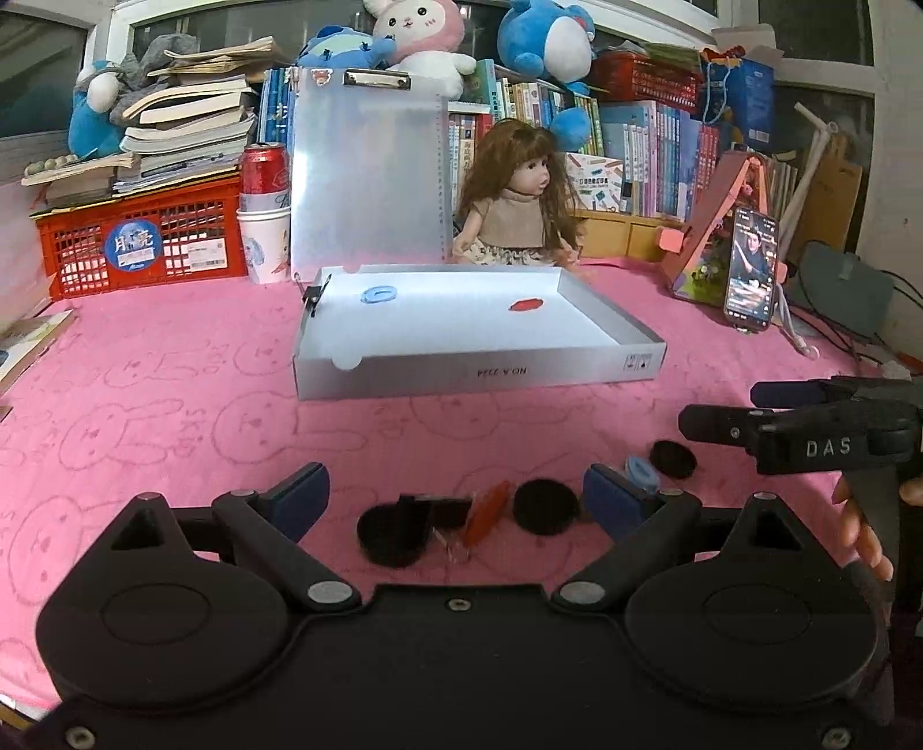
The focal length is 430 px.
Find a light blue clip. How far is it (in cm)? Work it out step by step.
Location: (378, 296)
Edge pixels: (360, 296), (397, 292)
Apparent size = sqrt((397 - 360)^2 + (296 - 292)^2) = 37 px
Physical size: about 4.0 cm
Depth = focal length * physical size / apparent size = 430 * 4.0 / 37 = 46.5 cm
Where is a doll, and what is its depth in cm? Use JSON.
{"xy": [522, 202], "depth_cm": 56.6}
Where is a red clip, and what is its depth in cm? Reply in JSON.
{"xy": [526, 303], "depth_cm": 47.1}
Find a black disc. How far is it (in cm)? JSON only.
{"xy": [392, 536], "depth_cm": 18.6}
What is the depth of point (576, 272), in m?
0.579
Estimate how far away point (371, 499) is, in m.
0.217
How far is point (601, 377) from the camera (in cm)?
33.5
